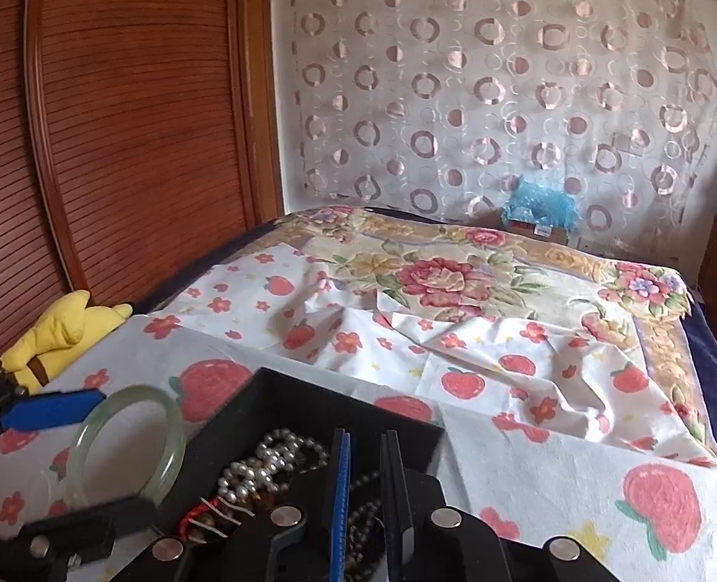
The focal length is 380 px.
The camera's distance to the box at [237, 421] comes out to twenty-two centimetres.
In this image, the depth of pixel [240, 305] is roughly eighty-six centimetres.
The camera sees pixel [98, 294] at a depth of eighty-one centimetres.
